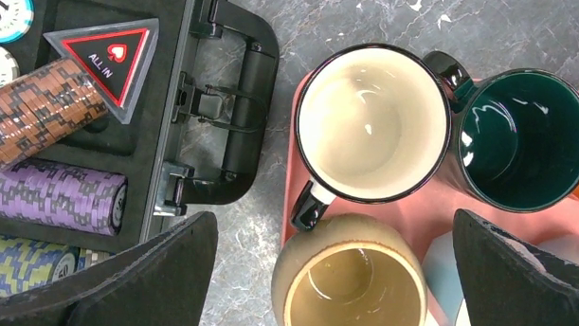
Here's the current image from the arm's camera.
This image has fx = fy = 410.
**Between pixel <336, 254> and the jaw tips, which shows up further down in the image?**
In the image, pixel <336, 254> appears further down.

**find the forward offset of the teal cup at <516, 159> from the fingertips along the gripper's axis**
Roughly 12.8cm.

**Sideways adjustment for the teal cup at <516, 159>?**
It comes to 14.3cm to the right.

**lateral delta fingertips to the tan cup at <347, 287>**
Should be 0.9cm to the right.

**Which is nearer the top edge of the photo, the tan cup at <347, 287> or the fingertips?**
The fingertips are closer to the top edge than the tan cup at <347, 287>.

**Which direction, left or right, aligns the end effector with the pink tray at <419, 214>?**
Looks like right.

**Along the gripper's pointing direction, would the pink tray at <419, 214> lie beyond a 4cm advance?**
yes

